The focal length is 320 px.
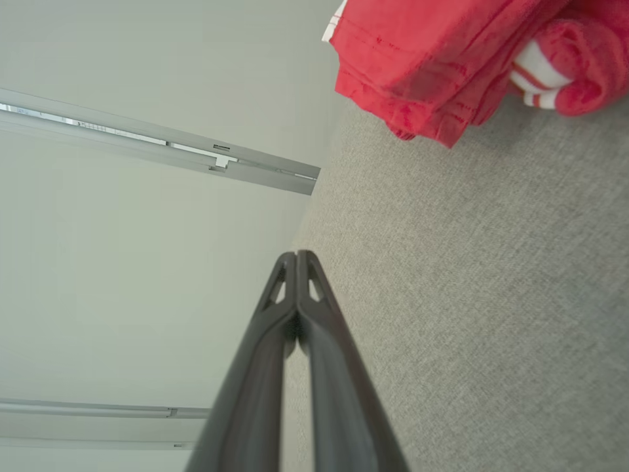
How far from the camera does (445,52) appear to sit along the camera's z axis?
11.4cm

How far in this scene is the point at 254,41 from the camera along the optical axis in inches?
22.87

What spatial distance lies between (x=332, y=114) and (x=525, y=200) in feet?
1.961

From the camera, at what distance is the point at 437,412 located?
0.549 ft

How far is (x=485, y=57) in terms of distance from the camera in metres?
0.117

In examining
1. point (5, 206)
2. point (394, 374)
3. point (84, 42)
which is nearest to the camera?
point (394, 374)

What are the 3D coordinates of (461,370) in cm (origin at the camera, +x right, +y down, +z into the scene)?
(7.0, 6.5, 16.0)

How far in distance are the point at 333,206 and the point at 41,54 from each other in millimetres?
584

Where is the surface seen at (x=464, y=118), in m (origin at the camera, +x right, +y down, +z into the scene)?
(0.062, -0.049, 0.140)

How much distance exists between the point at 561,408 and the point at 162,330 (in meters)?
0.971

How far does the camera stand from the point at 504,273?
5.89 inches

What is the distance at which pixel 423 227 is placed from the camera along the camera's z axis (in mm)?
201

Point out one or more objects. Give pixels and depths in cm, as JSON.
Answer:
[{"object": "gray table", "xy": [523, 295], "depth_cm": 14.1}, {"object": "red garment", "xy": [457, 59], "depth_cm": 11.8}]

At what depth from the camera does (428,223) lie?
198 mm

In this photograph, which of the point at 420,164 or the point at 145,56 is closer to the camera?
the point at 420,164

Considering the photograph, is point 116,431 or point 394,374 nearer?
point 394,374

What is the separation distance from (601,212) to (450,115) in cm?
6.5

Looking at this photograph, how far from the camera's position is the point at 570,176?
0.433ft
